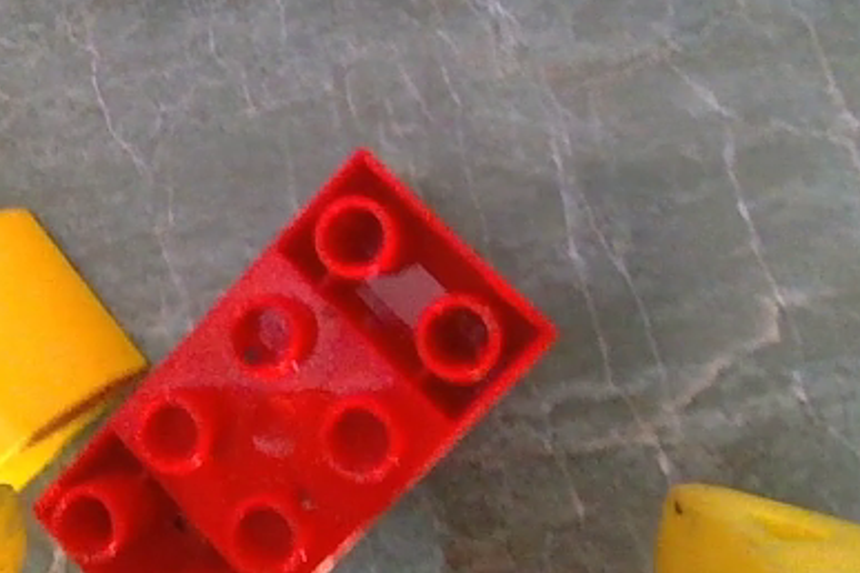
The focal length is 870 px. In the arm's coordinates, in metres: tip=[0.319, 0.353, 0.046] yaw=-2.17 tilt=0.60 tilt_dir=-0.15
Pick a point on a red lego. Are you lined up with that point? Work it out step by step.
Red lego: at (370, 336)
Where the gripper would land, going straight down: (356, 513)
Error right in the picture ≈ 0.001 m
Error up in the picture ≈ 0.020 m
Picture right, in the arm's axes = (cos(yaw), sin(yaw)) = (cos(-2.17), sin(-2.17)) = (-0.564, -0.826)
Picture up, in the arm's axes = (-sin(yaw), cos(yaw)) = (0.826, -0.564)
Move = error right · picture right + error up · picture up = 0.001 · (-0.564, -0.826) + 0.020 · (0.826, -0.564) = (0.016, -0.012) m
Goal = tip + move = (0.319, 0.353) + (0.016, -0.012) = (0.335, 0.341) m
Length of the move = √(0.016² + (-0.012)²) = 0.02000 m
Lined up (within 0.02 m)? 0.02000 ≥ 0.02, so no
